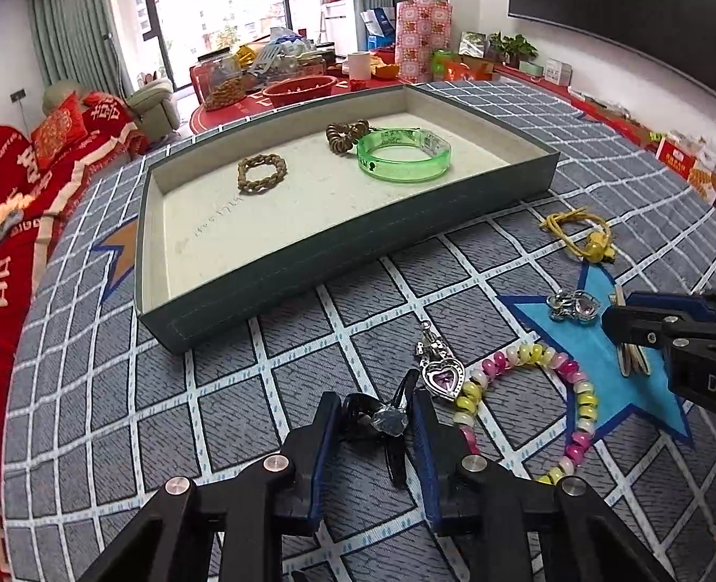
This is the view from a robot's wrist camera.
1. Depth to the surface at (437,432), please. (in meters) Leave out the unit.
0.089
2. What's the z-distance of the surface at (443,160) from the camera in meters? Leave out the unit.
0.228
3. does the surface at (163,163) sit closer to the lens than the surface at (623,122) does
Yep
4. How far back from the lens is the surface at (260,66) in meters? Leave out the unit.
0.998
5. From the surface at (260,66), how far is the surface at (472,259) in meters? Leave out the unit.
1.251
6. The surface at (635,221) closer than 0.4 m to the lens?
Yep
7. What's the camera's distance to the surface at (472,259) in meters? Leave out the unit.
0.178
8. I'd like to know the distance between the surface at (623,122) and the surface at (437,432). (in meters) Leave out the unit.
1.795
